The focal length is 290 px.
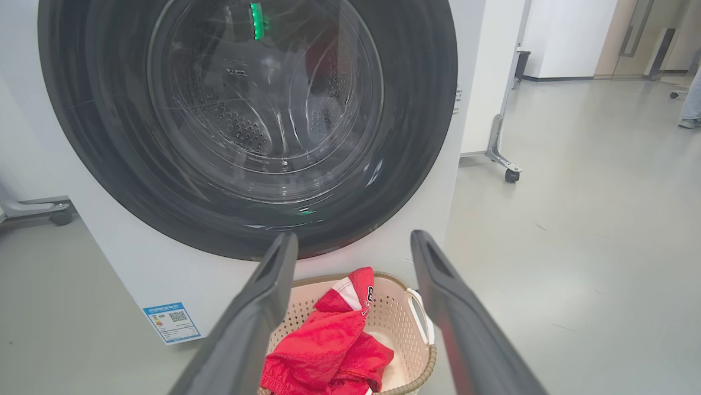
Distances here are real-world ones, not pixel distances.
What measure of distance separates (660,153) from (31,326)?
2.391 metres

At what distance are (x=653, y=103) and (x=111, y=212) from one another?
11.352 feet

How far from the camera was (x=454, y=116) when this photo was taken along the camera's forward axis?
0.434 metres

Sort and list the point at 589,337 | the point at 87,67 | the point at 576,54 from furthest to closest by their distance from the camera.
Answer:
the point at 576,54 > the point at 589,337 > the point at 87,67

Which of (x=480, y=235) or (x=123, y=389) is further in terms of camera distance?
(x=480, y=235)

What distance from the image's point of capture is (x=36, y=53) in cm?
28.0

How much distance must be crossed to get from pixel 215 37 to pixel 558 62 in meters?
3.706

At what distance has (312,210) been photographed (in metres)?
0.433

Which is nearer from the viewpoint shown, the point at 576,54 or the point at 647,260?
the point at 647,260

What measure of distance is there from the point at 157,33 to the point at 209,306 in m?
0.430

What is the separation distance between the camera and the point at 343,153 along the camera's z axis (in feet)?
1.472

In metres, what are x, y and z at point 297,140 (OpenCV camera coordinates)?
(-0.080, -0.087, 0.440)

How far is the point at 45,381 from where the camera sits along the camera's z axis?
1.630 ft

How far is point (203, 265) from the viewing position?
0.468 m

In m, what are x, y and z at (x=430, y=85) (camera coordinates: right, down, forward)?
(0.093, -0.130, 0.334)

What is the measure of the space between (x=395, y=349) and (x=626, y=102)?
9.755 feet

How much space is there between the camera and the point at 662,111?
6.719 ft

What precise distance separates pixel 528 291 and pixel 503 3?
88.6 cm

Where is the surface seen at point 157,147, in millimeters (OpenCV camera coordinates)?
(-241, -62, 356)

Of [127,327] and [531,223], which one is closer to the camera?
[127,327]

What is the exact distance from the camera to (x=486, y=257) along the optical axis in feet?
2.525

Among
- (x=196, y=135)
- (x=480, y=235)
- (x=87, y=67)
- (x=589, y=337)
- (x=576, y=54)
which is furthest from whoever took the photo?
(x=576, y=54)

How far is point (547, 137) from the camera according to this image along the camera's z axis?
154.4cm
